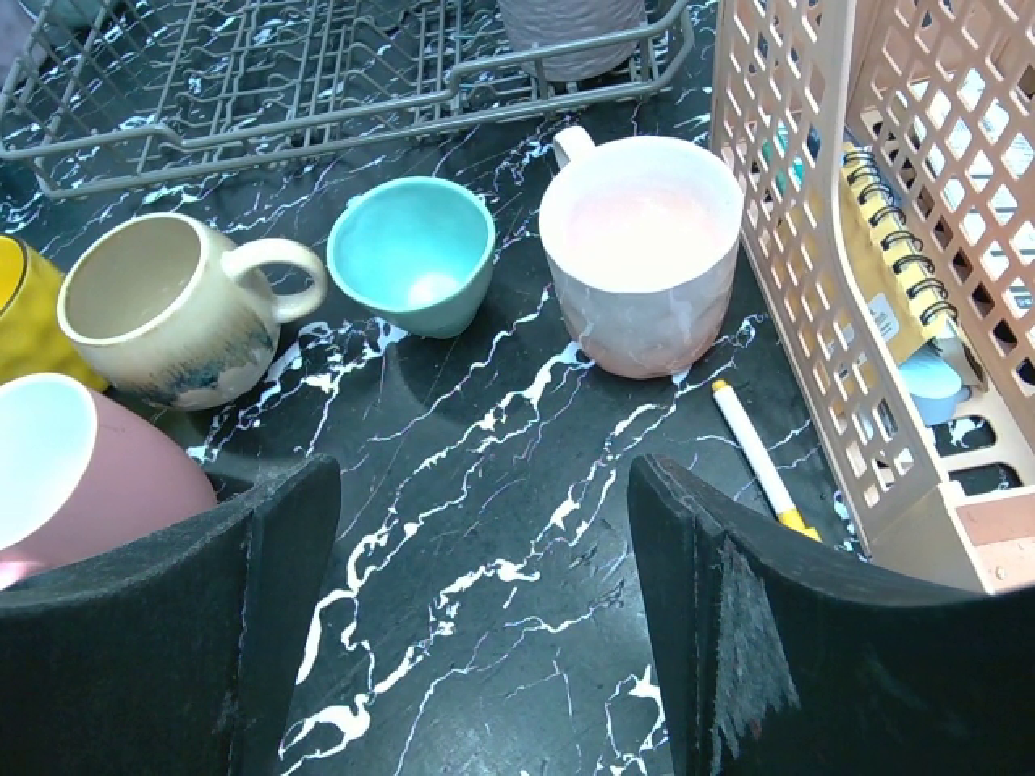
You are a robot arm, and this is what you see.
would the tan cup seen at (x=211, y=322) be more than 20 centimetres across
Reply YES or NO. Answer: NO
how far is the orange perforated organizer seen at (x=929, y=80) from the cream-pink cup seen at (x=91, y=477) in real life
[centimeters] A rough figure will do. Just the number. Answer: 42
